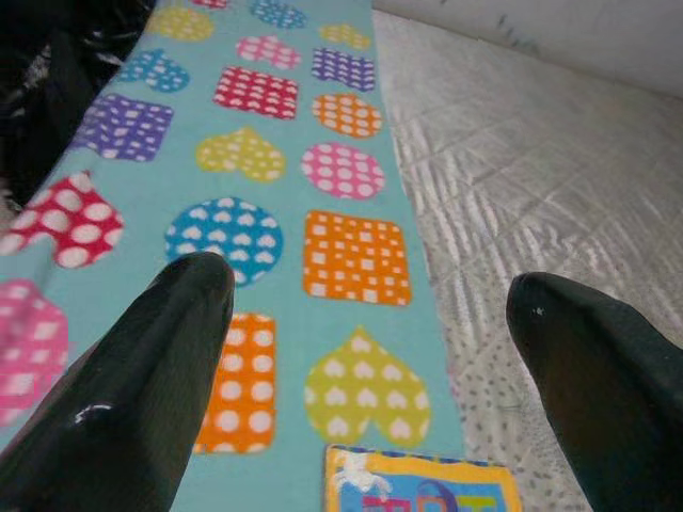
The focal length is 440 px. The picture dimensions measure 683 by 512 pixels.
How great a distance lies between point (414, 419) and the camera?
410 mm

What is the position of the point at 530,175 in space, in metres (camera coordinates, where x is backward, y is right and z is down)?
(-0.787, 0.327, -0.148)

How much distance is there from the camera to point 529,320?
0.093 meters

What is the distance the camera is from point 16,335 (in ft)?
1.163

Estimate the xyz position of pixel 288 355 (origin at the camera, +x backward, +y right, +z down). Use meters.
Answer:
(-0.417, -0.059, 0.095)

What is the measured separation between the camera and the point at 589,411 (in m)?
0.074

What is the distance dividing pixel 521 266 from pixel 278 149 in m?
0.381

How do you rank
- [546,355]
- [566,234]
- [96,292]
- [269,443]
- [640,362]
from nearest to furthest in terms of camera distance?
[640,362] → [546,355] → [269,443] → [96,292] → [566,234]

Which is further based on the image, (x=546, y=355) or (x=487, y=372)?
(x=487, y=372)

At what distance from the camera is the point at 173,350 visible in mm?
67

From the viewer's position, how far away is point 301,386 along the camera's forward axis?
0.400 metres

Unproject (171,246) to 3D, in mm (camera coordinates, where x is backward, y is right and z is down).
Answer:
(-462, -192, -11)

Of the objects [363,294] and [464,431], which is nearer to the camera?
[464,431]

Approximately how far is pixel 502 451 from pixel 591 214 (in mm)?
511

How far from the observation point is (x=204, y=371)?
84 millimetres

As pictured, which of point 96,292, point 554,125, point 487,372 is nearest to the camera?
point 96,292

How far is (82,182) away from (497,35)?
3.889ft

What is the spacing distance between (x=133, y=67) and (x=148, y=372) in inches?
28.71

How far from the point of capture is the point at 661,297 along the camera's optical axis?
2.150 feet

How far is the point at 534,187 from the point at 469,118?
0.667 ft

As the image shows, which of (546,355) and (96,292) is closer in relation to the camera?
(546,355)

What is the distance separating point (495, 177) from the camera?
74.9cm

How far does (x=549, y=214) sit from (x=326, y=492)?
572mm
